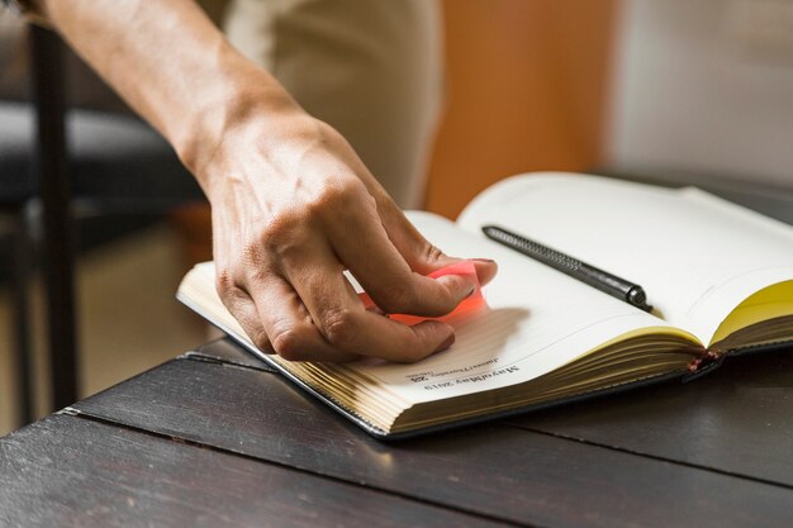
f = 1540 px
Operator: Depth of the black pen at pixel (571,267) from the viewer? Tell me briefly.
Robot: It's 94.3 cm away.
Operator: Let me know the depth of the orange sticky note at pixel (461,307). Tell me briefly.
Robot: The orange sticky note at pixel (461,307) sits about 88.7 cm away.
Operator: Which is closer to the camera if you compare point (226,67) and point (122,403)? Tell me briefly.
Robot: Point (122,403) is in front.
